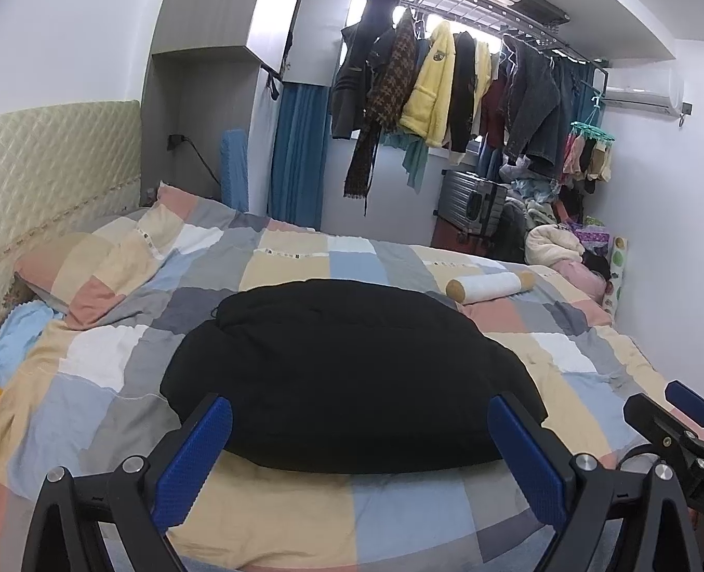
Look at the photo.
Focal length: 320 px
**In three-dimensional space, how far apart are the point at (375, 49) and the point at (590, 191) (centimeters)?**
176.7 centimeters.

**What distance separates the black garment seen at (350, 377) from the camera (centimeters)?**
36.4 centimeters.

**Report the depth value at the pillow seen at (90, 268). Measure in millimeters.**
603 millimeters.

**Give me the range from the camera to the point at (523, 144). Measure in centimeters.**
153.0 centimeters.

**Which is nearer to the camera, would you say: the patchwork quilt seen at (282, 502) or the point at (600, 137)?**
The patchwork quilt seen at (282, 502).

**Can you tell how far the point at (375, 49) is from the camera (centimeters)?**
128.3 centimeters.

